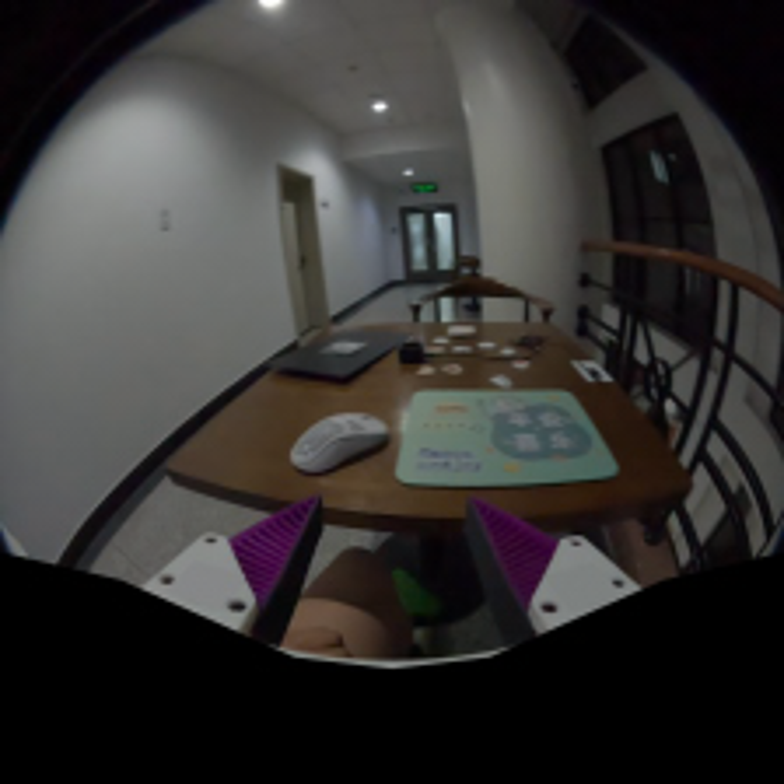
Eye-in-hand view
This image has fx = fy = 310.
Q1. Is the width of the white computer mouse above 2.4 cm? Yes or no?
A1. Yes

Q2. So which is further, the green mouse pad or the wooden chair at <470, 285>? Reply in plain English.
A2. Between the green mouse pad and the wooden chair at <470, 285>, the greater distance from the camera belongs to the wooden chair.

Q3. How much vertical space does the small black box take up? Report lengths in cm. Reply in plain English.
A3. The small black box stands 2.9 cm high.

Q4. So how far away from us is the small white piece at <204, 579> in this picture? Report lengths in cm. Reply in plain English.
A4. From where the picture was taken, the small white piece at <204, 579> is about 6.8 cm away.

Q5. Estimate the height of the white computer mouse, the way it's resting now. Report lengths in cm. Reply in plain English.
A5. The white computer mouse stands 3.7 cm high.

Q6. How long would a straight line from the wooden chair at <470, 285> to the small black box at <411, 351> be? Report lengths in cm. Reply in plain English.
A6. Going straight from the wooden chair at <470, 285> to the small black box at <411, 351> covers 100.1 cm.

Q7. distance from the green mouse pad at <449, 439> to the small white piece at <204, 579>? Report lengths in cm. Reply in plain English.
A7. The straight-line distance between the green mouse pad at <449, 439> and the small white piece at <204, 579> is 31.8 cm.

